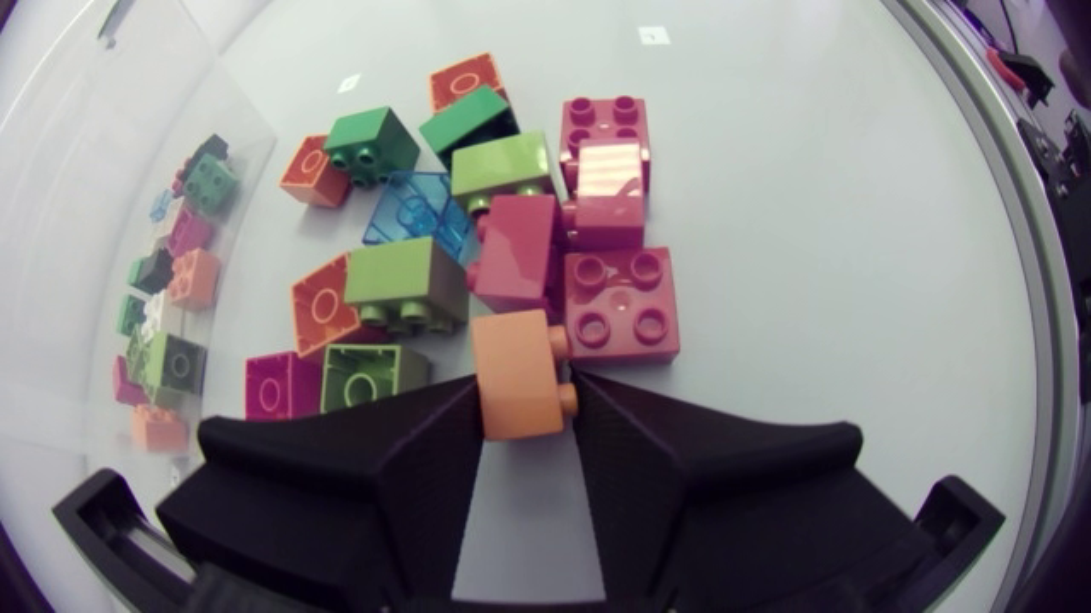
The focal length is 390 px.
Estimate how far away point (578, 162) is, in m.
0.112
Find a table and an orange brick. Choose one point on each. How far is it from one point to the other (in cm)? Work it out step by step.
Table: at (819, 256), depth ~ 11.2 cm
Orange brick: at (519, 378), depth ~ 9.1 cm
Offset across the image ~ 11.2 cm
Depth offset = 11.2 - 9.1 = 2.1 cm
Total distance = sqrt(offset across the image**2 + depth offset**2) = sqrt(11.2**2 + 2.1**2) = 11.4 cm
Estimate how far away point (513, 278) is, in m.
0.102
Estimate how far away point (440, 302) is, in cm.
11.5
